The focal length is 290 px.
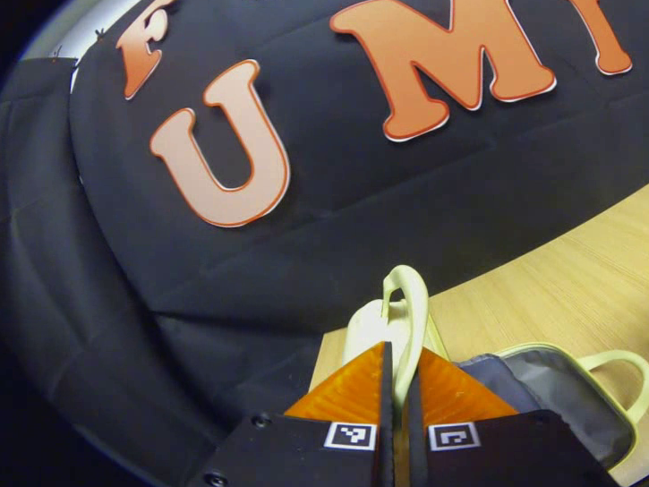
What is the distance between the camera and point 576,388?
20.7cm

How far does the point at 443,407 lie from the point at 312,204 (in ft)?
1.62

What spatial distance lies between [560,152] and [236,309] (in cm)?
87.6

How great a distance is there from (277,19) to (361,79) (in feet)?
0.76

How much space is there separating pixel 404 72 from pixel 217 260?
22.90 inches

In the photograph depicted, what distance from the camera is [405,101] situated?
0.42m

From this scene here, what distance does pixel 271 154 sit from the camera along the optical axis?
50.5 cm

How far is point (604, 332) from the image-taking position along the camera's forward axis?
0.27m

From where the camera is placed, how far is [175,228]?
0.62 m

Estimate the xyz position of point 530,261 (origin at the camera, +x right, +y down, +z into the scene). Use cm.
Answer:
(46.4, 5.8, 53.2)

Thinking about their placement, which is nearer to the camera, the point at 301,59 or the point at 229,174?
the point at 301,59

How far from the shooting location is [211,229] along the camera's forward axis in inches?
23.90

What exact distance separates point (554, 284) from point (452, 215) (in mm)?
276

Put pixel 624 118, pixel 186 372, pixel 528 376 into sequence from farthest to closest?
pixel 186 372 → pixel 624 118 → pixel 528 376

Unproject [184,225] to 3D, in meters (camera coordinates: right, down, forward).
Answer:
(-0.329, -0.040, 0.611)

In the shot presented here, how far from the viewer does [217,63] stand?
44.0 centimetres

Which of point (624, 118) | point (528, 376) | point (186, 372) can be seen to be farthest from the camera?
point (186, 372)

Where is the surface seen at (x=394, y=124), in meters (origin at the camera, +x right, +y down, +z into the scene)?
(0.112, -0.233, 0.445)

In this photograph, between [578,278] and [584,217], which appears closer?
[578,278]

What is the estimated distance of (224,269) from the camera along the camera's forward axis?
0.65 meters

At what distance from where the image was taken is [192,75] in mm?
461

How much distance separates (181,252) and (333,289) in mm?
384

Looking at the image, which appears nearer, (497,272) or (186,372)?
(497,272)
